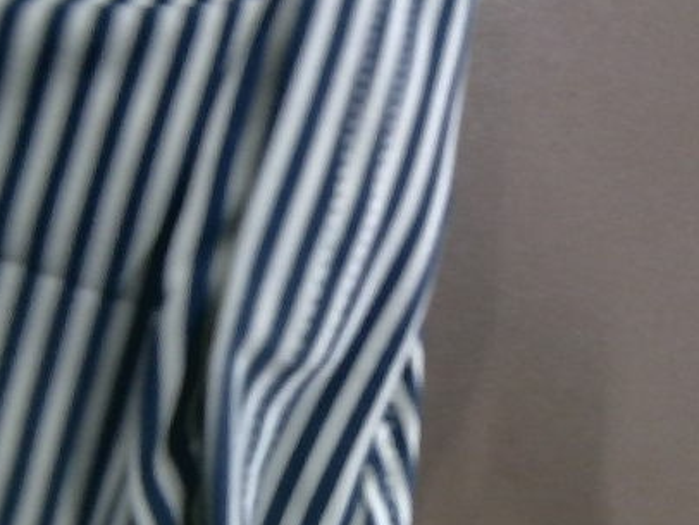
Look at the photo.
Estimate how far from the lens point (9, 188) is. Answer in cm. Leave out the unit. 13
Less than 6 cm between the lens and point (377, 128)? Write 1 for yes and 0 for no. 0
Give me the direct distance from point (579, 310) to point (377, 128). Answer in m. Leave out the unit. 0.06
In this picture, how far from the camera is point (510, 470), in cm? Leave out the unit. 16
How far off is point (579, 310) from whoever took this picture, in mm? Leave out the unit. 167
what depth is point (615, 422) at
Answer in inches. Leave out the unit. 7
